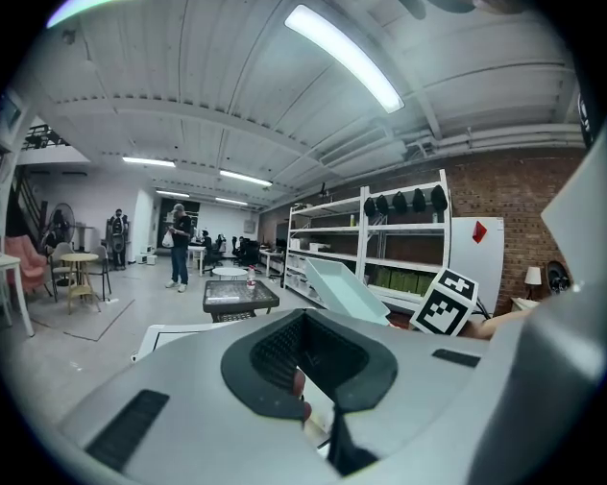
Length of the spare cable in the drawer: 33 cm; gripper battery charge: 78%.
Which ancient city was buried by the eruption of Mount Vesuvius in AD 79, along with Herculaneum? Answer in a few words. Pompeii
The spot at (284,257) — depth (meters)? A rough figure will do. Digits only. 4.2
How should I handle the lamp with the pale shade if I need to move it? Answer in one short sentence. Hold it by its base and keep it upright so the shade isn't crushed.
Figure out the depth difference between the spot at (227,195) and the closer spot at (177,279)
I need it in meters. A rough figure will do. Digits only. 2.6
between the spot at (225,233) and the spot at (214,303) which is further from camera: spot at (225,233)
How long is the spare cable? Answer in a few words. 33 cm
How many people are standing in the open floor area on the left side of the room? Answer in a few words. Just one person.
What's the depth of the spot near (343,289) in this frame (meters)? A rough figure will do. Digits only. 0.4
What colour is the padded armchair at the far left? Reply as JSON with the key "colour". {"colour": "pink"}
